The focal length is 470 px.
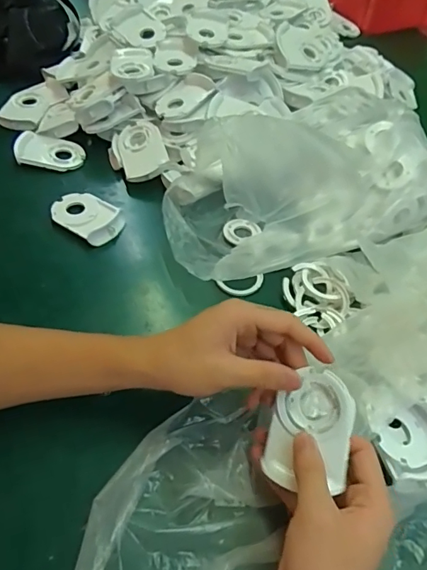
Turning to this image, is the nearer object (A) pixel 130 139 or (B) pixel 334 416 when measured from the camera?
(B) pixel 334 416

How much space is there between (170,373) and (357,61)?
65.0 cm

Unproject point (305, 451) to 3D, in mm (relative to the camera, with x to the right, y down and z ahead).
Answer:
(62, 112, 328)

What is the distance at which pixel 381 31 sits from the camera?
96.1cm

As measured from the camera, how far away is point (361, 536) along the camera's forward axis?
11.67 inches

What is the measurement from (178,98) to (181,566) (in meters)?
0.518

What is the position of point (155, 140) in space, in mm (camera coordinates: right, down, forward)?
(-74, -184, 597)

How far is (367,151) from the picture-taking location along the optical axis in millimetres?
552

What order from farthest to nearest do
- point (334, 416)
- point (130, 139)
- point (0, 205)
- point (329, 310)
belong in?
point (130, 139) → point (0, 205) → point (329, 310) → point (334, 416)

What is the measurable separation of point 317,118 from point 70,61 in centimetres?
38.5

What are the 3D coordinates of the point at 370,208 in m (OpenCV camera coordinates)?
(0.175, -0.086, 0.534)

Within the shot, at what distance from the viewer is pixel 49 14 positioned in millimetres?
776

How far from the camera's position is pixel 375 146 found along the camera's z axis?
1.822ft

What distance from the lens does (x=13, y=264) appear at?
19.27 inches

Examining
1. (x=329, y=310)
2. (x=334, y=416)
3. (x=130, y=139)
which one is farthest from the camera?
(x=130, y=139)

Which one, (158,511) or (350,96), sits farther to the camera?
(350,96)

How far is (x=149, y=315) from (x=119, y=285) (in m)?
0.047

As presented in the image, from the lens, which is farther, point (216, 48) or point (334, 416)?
point (216, 48)

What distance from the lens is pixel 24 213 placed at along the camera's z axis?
1.763 feet

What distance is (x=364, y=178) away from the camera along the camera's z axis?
0.523 m

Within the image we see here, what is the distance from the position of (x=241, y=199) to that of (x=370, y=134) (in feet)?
0.644

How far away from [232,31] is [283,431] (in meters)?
0.570

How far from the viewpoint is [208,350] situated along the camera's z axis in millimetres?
343
